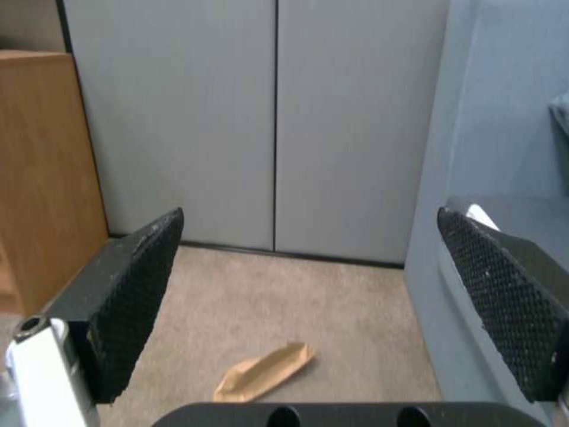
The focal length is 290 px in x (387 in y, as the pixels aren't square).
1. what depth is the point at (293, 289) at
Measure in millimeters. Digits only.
823
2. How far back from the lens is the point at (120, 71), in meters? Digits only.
0.791
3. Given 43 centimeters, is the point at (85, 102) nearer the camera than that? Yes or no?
no
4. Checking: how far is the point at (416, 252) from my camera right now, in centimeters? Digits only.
74.3
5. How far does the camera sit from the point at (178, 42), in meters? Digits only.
0.748
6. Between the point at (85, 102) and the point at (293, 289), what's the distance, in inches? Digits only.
28.6
